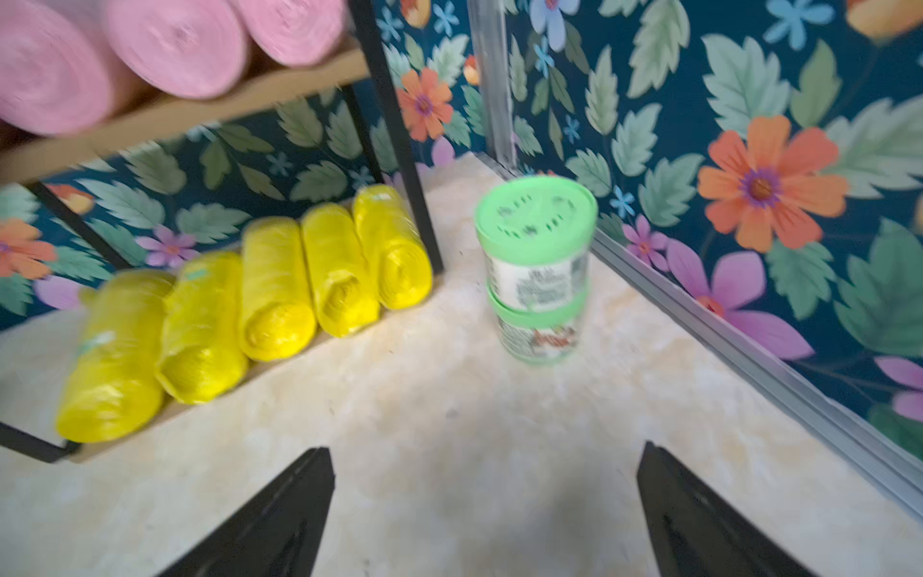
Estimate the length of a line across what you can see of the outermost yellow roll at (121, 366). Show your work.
Actual span ~ 13.7 cm
Edge pixels: (99, 441), (151, 270)
Apparent span = sqrt((151 - 99)**2 + (441 - 270)**2) = 179 px
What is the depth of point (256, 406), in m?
0.24
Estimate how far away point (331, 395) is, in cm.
23.7
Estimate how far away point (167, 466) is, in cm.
22.0
